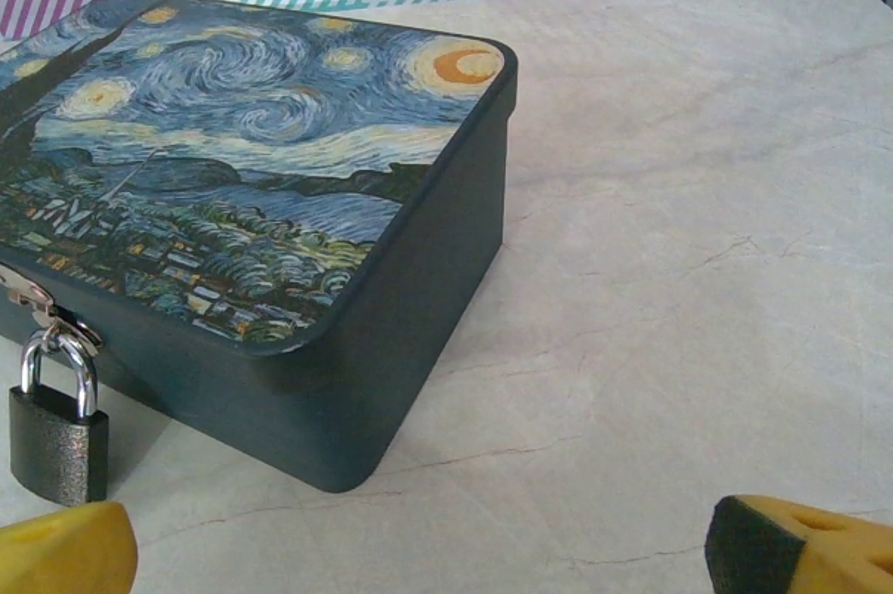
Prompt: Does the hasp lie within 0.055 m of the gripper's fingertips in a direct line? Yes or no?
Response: No.

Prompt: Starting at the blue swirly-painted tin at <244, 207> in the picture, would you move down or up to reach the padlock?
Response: Down.

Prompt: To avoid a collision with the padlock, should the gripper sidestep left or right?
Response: Right.

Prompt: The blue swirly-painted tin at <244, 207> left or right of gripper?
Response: Left.

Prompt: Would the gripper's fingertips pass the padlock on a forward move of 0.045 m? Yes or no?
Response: No.

